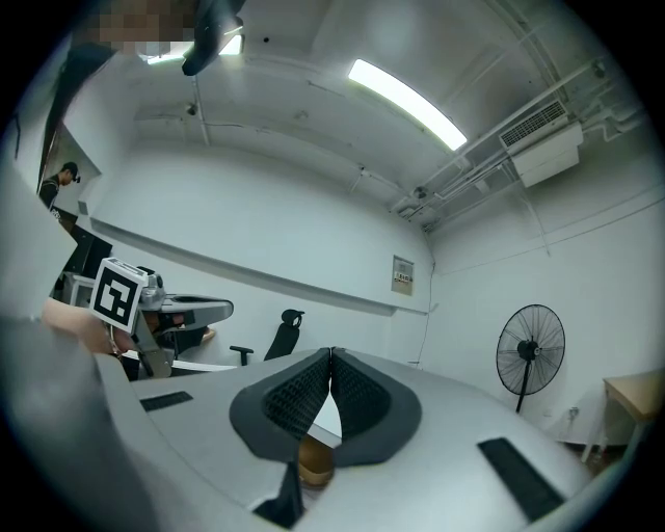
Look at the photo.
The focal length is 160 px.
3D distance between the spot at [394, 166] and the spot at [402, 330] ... 7.9 ft
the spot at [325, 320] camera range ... 6.1 ft
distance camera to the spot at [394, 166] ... 6.4 ft
